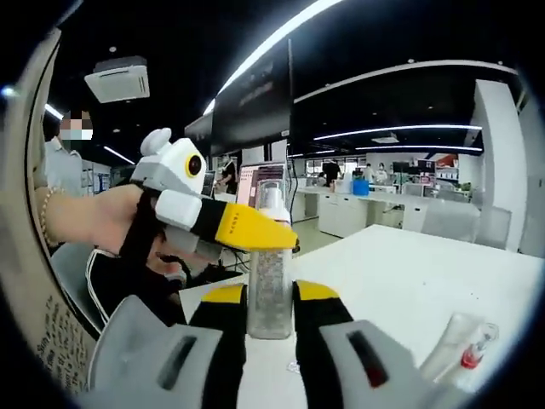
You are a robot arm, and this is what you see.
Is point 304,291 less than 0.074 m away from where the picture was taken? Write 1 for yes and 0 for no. 0
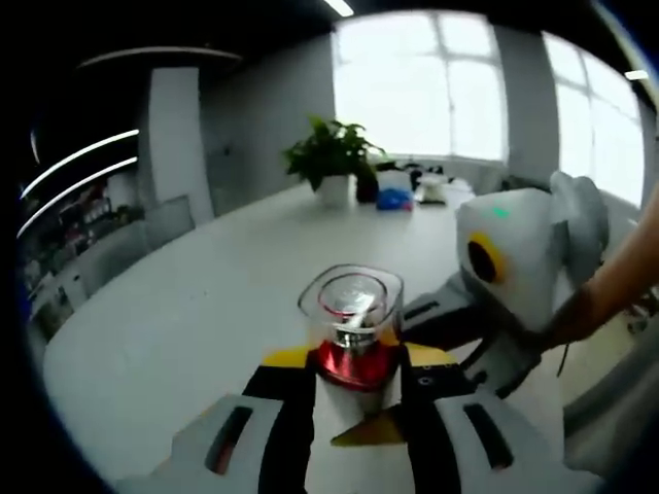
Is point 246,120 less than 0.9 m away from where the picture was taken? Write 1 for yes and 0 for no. 0
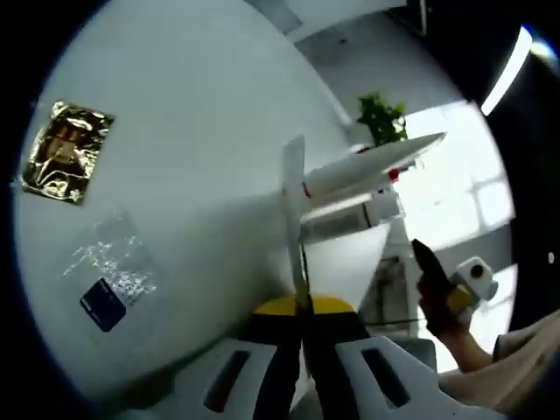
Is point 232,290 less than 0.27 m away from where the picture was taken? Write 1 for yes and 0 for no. 1
